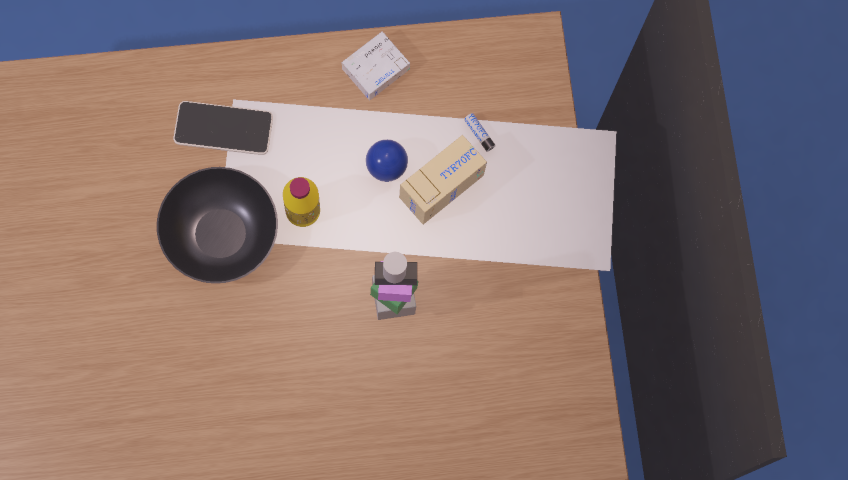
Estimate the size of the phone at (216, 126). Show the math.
Real size: about 15.0 cm
Edges: (176, 122), (270, 133)
Size in the image = sqrt((270 - 176)^2 + (133 - 122)^2) = 95 px
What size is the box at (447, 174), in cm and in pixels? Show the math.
Real size: about 13.8 cm
Edges: (408, 207), (477, 151)
Size in the image = sqrt((477 - 408)^2 + (207 - 151)^2) = 89 px
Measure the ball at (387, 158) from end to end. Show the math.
Real size: about 6.5 cm
Edges: (387, 139), (387, 181)
Size in the image = 181 - 139 = 42 px
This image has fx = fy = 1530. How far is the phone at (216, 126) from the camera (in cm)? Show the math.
Depth = focal length * real size / size in the image = 1530 * 15.0 / 95 = 241.6 cm
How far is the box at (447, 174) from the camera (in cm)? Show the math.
Depth = focal length * real size / size in the image = 1530 * 13.8 / 89 = 237.2 cm
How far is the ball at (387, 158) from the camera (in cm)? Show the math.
Depth = focal length * real size / size in the image = 1530 * 6.5 / 42 = 236.8 cm
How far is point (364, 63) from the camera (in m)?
2.46
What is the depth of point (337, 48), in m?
2.50
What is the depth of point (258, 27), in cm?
326.5
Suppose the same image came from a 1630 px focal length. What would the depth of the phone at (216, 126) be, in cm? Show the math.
Depth = focal length * real size / size in the image = 1630 * 15.0 / 95 = 257.4 cm
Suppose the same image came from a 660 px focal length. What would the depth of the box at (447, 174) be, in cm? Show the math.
Depth = focal length * real size / size in the image = 660 * 13.8 / 89 = 102.3 cm
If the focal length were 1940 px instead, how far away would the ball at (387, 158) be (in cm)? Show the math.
Depth = focal length * real size / size in the image = 1940 * 6.5 / 42 = 300.2 cm
